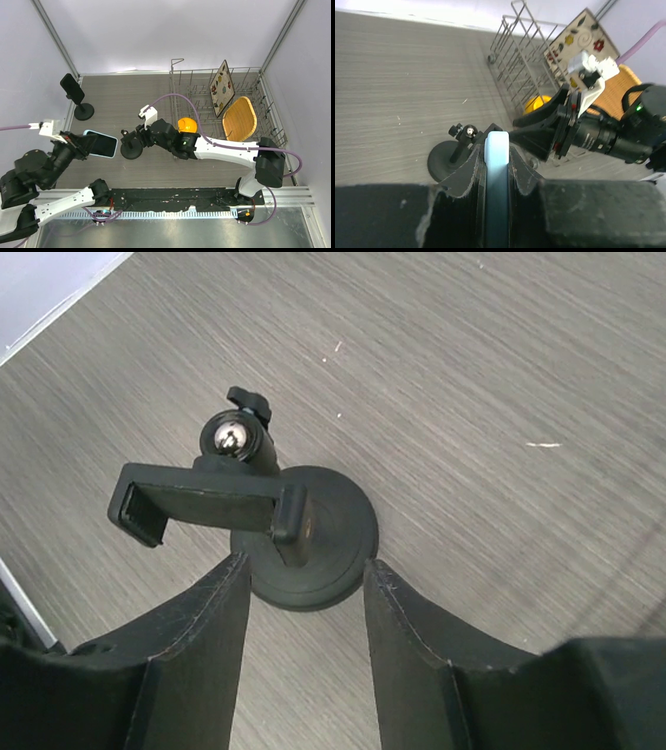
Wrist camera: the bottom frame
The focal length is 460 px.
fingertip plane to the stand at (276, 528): 1.6 cm
